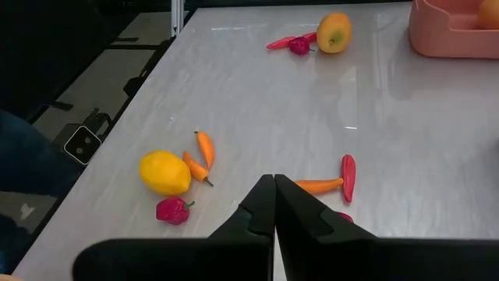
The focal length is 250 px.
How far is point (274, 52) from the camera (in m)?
0.46
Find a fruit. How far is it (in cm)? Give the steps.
Position in the image: (165, 174)
Opposite edges: (139, 172), (189, 172)
Apparent span = 189 − 139 = 50 px
Actual span ≈ 5.5 cm
Depth = focal length × actual span / apparent span = 250 × 5.5 / 50 = 27.5 cm
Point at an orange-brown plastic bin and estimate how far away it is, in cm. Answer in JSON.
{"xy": [446, 34], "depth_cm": 34.3}
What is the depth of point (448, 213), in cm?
25.2
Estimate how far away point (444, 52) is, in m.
0.37
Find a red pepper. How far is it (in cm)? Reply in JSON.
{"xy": [347, 161], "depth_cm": 29.2}
